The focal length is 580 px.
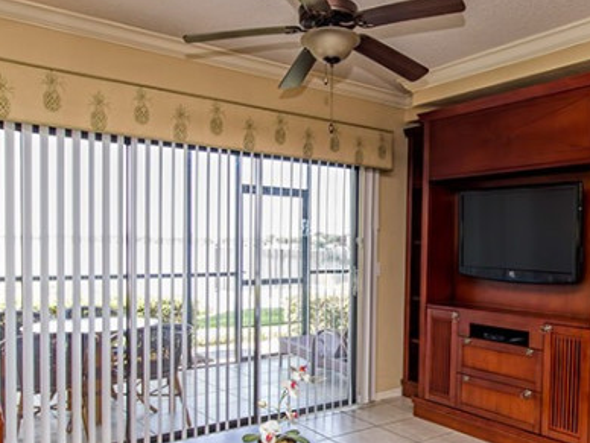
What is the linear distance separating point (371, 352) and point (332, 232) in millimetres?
1106

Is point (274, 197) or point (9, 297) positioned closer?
point (9, 297)

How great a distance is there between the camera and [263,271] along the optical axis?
14.6 feet

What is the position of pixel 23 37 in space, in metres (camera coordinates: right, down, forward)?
(-1.50, -1.02, 3.74)

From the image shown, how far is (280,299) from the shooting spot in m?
4.53

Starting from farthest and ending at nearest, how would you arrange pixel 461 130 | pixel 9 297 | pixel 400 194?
pixel 400 194
pixel 461 130
pixel 9 297

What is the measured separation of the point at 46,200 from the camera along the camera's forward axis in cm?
375

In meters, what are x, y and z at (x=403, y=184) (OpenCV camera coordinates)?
(0.99, -0.32, 5.22)

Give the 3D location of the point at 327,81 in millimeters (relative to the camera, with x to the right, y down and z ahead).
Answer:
(284, -1075, 4707)

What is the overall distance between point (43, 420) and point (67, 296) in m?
0.75

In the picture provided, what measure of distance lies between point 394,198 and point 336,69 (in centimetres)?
124

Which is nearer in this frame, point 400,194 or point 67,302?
point 67,302

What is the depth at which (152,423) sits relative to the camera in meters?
4.01

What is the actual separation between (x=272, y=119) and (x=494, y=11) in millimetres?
1757

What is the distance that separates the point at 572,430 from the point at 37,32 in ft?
12.9

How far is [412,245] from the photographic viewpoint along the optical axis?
17.0 feet

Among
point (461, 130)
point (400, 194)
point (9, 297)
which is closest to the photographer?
point (9, 297)

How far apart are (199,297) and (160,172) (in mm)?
876

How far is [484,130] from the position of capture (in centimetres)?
407

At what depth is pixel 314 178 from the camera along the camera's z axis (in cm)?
474

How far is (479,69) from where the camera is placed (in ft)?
13.8

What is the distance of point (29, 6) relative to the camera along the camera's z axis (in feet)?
12.1

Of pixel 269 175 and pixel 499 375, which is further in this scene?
pixel 269 175
